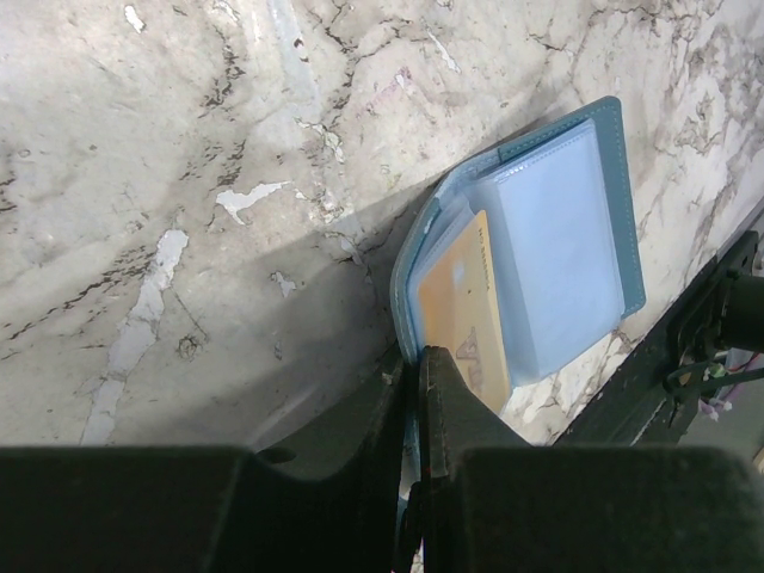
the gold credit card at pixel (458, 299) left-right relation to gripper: Right
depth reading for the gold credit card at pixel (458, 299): 16.5 cm
